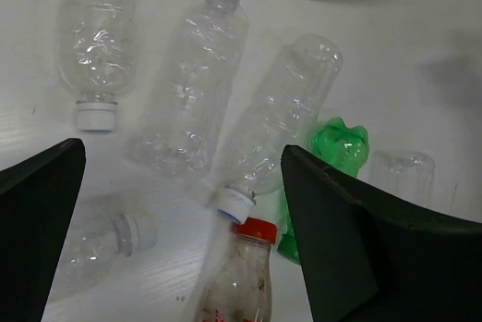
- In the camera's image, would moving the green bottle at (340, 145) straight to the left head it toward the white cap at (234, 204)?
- Yes.
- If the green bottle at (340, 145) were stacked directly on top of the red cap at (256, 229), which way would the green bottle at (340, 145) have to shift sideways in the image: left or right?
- Left.
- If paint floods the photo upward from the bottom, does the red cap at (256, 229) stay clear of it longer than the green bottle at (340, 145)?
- No.
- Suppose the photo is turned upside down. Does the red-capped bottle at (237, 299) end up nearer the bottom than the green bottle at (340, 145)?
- No.
